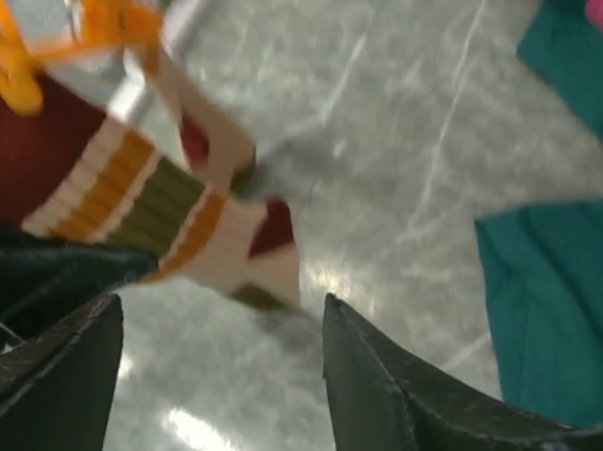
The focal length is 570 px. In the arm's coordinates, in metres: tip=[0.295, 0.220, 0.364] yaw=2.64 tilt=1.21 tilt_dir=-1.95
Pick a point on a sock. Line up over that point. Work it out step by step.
Sock: pixel (146, 192)
Spot straight below the gripper: (373, 386)
Error right in the picture: about -0.071 m
Error up in the picture: about 0.076 m
Picture right, in the arm's axes = (cos(yaw), sin(yaw)) = (cos(2.64), sin(2.64)) = (-0.877, 0.481)
Picture up, in the arm's axes = (-sin(yaw), cos(yaw)) = (-0.481, -0.877)
Move = error right * picture right + error up * picture up = -0.071 * (-0.877, 0.481) + 0.076 * (-0.481, -0.877) = (0.026, -0.101) m
Target = tip + move = (0.295, 0.220) + (0.026, -0.101) = (0.321, 0.119) m
Distance to move = sqrt(0.026^2 + (-0.101)^2) = 0.104 m
Lined up already (within 0.02 m)? 0.104 >= 0.02, so no
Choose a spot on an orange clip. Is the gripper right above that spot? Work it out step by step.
Orange clip: pixel (7, 42)
Spot straight below the gripper: (373, 386)
Error right in the picture: about -0.089 m
Error up in the picture: about 0.108 m
Picture right, in the arm's axes = (cos(yaw), sin(yaw)) = (cos(2.64), sin(2.64)) = (-0.877, 0.481)
Picture up, in the arm's axes = (-sin(yaw), cos(yaw)) = (-0.481, -0.877)
Move = error right * picture right + error up * picture up = -0.089 * (-0.877, 0.481) + 0.108 * (-0.481, -0.877) = (0.026, -0.138) m
Target = tip + move = (0.295, 0.220) + (0.026, -0.138) = (0.321, 0.082) m
Distance to move = sqrt(0.026^2 + (-0.138)^2) = 0.140 m
Lined up (within 0.02 m)? 0.140 >= 0.02, so no
